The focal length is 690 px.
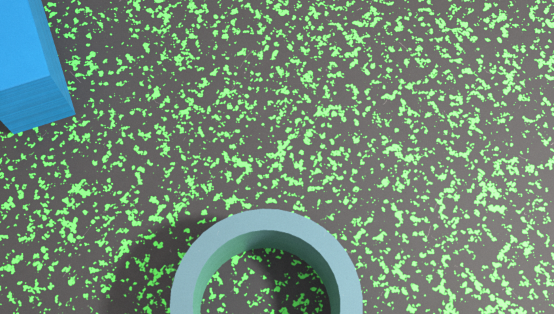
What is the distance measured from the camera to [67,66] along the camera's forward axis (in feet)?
1.463

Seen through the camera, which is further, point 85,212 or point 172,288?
point 85,212

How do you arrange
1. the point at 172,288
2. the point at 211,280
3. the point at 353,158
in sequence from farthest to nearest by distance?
the point at 353,158, the point at 211,280, the point at 172,288

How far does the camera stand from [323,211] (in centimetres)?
41.9

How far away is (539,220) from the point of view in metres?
0.421

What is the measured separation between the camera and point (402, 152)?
43.3cm

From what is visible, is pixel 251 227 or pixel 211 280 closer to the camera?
pixel 251 227

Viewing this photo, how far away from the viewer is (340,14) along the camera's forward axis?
0.464m

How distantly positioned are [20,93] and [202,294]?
0.506ft

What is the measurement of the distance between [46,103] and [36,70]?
0.032 metres

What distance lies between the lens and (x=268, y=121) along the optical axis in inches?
17.21

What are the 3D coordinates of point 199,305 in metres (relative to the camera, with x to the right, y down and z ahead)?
(-0.044, 0.084, 0.391)

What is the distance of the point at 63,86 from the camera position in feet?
1.379

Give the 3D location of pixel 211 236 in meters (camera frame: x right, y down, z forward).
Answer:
(-0.035, 0.042, 0.363)

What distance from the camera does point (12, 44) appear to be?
0.385m

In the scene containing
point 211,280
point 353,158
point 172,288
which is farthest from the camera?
point 353,158

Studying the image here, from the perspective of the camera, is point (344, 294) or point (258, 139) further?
point (258, 139)

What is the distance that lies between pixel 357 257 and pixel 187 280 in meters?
0.109

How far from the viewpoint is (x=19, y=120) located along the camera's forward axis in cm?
41.5

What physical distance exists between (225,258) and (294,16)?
0.171 meters

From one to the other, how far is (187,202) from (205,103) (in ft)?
0.216

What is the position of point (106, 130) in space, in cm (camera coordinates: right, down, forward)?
(-10.7, -1.7, 43.2)

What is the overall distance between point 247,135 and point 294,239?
8.8 centimetres
